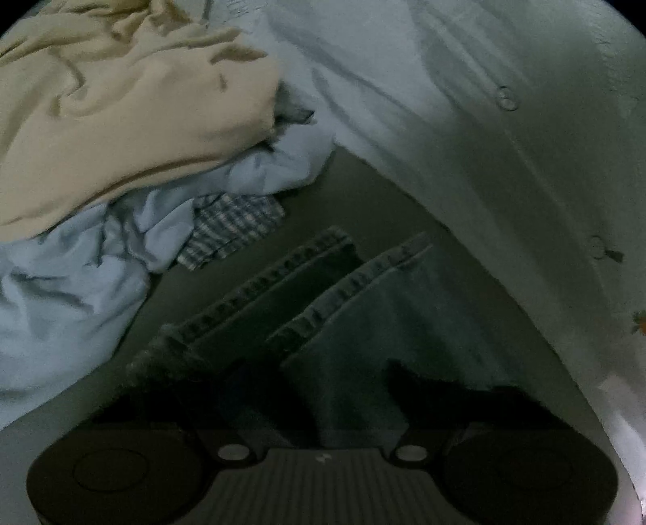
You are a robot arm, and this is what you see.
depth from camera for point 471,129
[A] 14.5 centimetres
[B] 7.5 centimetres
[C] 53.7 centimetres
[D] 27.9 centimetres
[D]
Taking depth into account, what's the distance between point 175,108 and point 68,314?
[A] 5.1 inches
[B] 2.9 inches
[A]
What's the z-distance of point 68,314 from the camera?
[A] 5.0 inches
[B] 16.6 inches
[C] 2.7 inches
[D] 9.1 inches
[A]
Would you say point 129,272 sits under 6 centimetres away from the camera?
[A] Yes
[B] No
[B]
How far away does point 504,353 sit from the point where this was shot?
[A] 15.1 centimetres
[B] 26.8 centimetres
[B]
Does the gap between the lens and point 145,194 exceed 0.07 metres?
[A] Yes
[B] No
[A]
